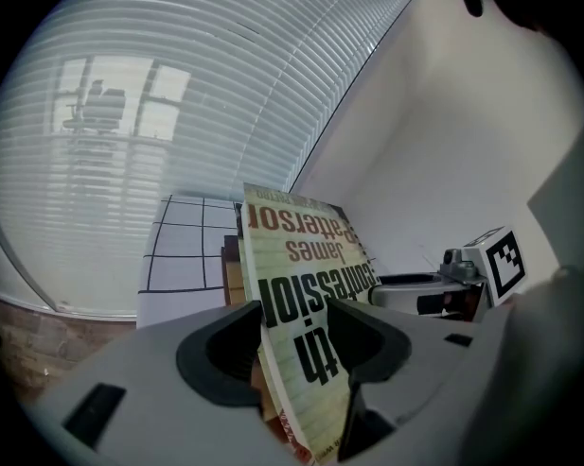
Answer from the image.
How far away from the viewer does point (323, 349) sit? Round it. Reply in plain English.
The camera depth at point (323, 349) is 4in.
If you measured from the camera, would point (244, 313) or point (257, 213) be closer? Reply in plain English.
Of point (244, 313) and point (257, 213), the one in front from the camera's view is point (244, 313).
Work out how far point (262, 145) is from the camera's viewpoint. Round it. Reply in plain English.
The distance from the camera to point (262, 145) is 12in.
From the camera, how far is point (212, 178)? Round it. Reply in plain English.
From the viewpoint of this photo, point (212, 178) is 12in away.
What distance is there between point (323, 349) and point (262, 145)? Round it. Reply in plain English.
Point (323, 349) and point (262, 145) are 15in apart.
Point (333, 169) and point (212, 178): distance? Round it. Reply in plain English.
From point (333, 169) to point (212, 178) it is 13in.
